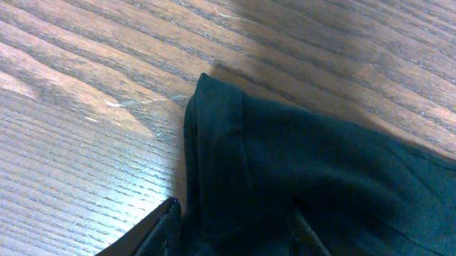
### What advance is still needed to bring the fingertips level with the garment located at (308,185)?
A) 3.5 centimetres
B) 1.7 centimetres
B) 1.7 centimetres

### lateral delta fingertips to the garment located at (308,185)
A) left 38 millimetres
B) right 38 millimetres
B) right 38 millimetres

